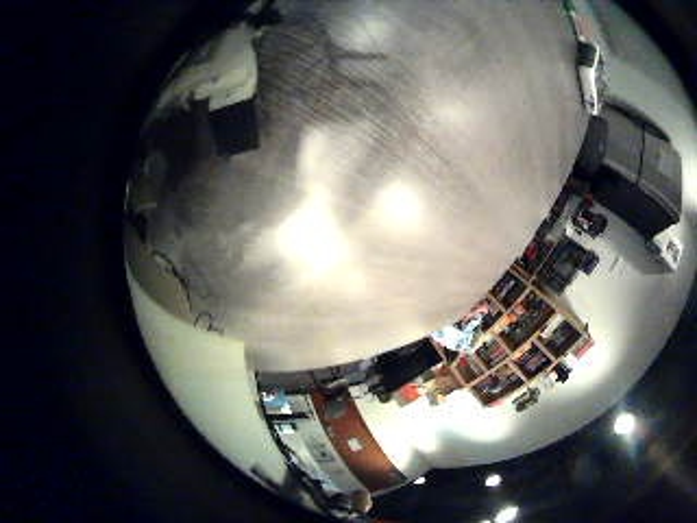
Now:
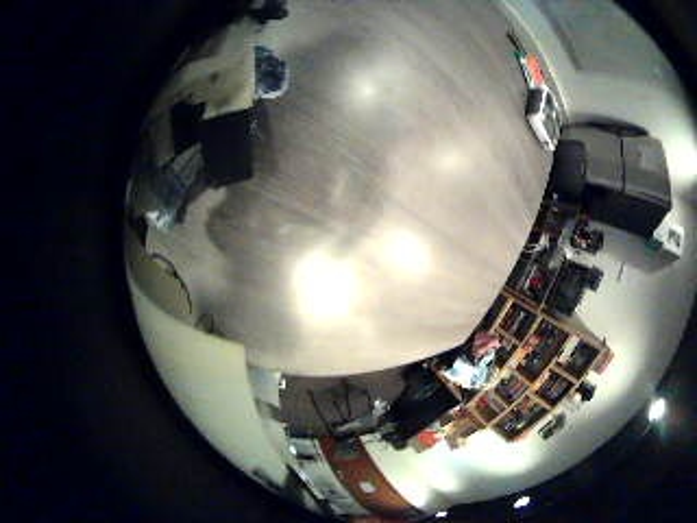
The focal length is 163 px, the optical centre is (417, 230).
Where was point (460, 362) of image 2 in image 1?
[448, 326]
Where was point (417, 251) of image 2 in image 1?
[423, 219]
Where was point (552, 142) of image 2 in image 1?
[596, 106]
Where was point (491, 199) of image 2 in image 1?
[535, 150]
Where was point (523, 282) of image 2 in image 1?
hidden
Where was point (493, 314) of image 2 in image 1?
hidden
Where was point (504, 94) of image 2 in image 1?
[557, 30]
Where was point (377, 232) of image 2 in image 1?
[344, 176]
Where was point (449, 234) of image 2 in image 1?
[478, 192]
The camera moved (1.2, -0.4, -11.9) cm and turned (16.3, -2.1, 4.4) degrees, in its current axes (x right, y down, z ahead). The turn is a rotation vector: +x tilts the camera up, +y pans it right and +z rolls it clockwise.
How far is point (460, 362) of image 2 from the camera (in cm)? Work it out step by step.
Match in image 1: (448, 326)
Lens distortion: too large to triangulate
Estimated depth ≈ 98.3 cm
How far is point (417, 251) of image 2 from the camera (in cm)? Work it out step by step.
Match in image 1: (423, 219)
Lens distortion: small
With the camera's turn undone = (423, 219) rotated by (-16.3, 2.1, -4.4) degrees = (430, 265)
Disparity in y = 265 − 251 = 14 px
Pixels from centre = 265 − 230 = 35 px
Depth = (focal length × move down − pixels from centre × move ahead) / disparity = (163 × (-0.4) − 35 × (-11.9)) / 14 = (-65.2 − (-416.5)) / 14 = 351.3 / 14 = 25.1 cm
